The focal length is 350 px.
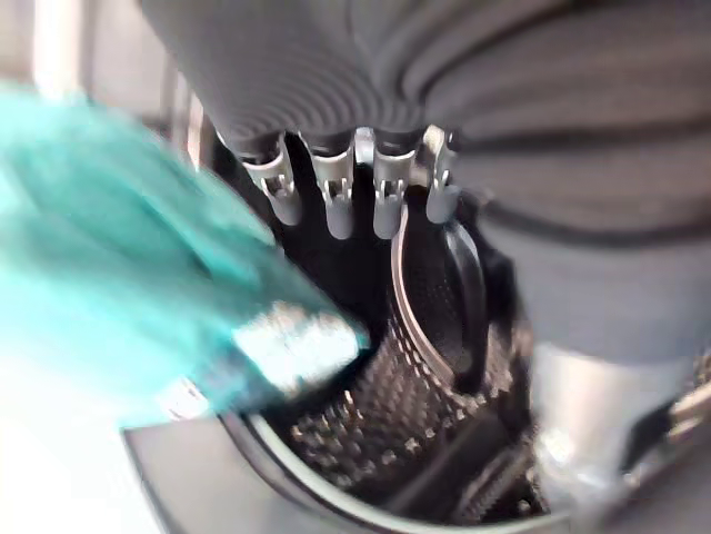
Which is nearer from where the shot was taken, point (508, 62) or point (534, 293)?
point (508, 62)

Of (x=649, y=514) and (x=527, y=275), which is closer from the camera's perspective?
(x=527, y=275)

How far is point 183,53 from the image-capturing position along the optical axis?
68 millimetres

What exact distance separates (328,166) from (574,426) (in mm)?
124

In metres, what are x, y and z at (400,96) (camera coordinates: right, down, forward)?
(0.007, -0.038, 0.070)

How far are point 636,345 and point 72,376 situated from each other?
0.675ft

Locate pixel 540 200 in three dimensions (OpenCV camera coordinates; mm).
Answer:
(31, -15, 62)

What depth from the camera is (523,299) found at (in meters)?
0.085

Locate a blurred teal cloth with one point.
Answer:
(123, 300)

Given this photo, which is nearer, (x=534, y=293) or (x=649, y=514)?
(x=534, y=293)

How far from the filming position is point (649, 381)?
8.1cm

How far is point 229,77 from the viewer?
73mm

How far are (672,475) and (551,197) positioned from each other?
0.267 ft

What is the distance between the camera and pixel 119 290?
5.98 inches

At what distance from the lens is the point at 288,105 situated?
0.080m

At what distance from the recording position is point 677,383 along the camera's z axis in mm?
80

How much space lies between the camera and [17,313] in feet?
0.466
